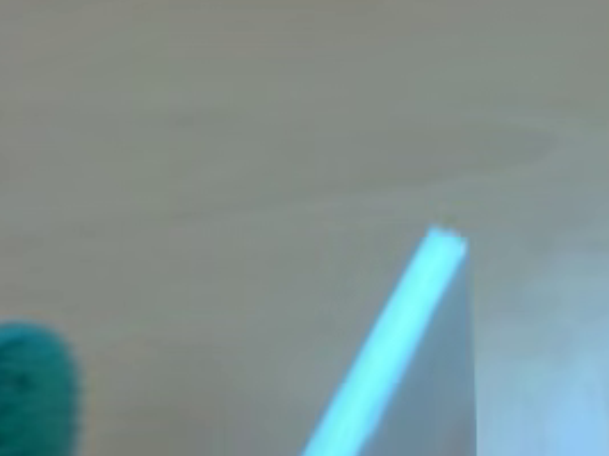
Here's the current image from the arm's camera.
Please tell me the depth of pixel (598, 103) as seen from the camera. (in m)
0.258
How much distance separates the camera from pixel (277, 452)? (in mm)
203
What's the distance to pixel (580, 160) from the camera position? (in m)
0.245
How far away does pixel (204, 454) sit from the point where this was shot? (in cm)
20.7
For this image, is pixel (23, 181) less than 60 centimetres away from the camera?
Yes.
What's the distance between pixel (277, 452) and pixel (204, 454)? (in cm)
1.7
